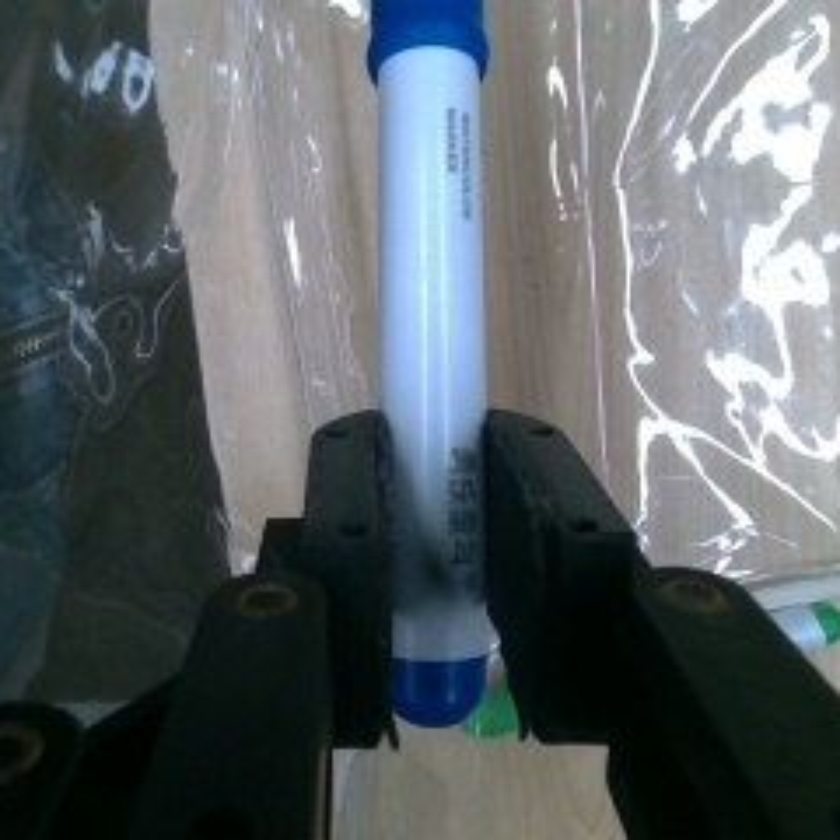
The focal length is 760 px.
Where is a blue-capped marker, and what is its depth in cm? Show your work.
Position in the image: (425, 54)
Edges: (381, 364), (483, 363)
Apparent size = sqrt((483 - 381)^2 + (364 - 363)^2) = 102 px
Real size: about 1.5 cm
Depth = focal length * real size / apparent size = 760 * 1.5 / 102 = 11.2 cm
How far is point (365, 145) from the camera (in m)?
0.239
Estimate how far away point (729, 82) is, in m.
0.235
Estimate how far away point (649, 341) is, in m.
0.252
